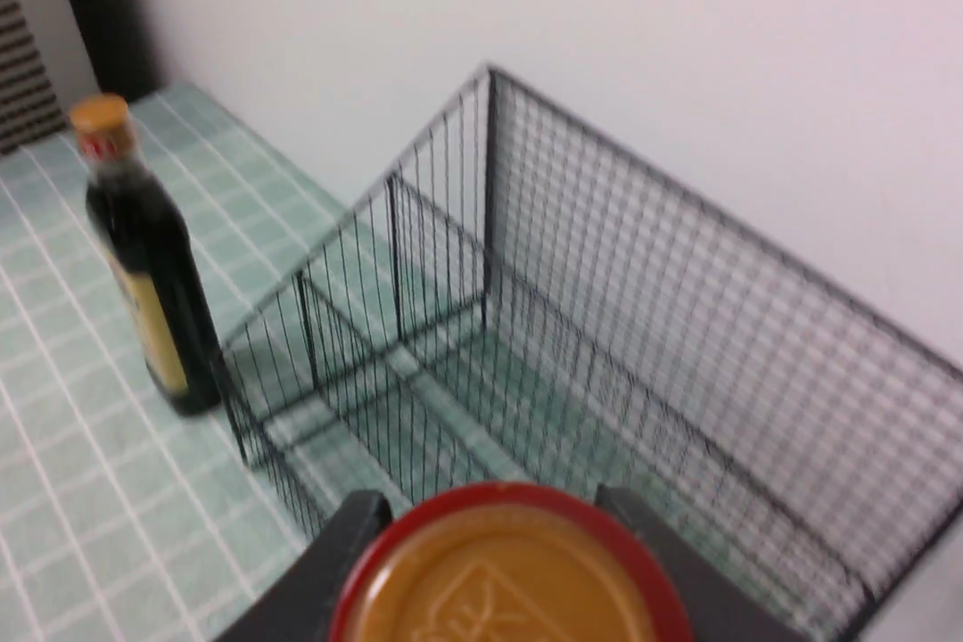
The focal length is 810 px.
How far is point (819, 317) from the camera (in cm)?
43.4
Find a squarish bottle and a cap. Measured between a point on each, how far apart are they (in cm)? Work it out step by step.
Squarish bottle: pixel (133, 212), depth ≈ 50.1 cm
Cap: pixel (105, 135), depth ≈ 46.9 cm
Offset in the image plane ≈ 4.0 cm
Depth offset = 50.1 − 46.9 = 3.2 cm
Total distance = √(offset in the image plane² + depth offset²) = √(4.0² + 3.2²) = 5.1 cm
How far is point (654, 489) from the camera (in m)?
0.60
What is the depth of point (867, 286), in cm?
40.3
